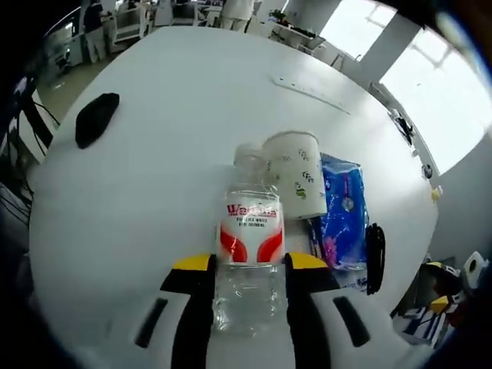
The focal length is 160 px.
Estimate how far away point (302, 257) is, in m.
0.10
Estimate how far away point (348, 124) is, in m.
0.37
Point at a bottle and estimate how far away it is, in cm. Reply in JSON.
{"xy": [255, 261], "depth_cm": 10.0}
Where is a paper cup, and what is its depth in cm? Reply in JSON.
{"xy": [293, 157], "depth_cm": 14.5}
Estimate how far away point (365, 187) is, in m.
0.27
